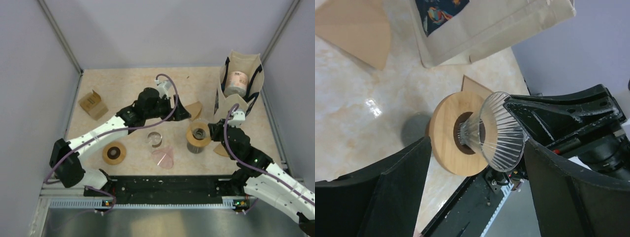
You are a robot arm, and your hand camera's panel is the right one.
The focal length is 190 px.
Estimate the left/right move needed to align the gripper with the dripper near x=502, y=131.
Right: 0.038 m.

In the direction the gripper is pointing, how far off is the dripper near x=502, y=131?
0.088 m.

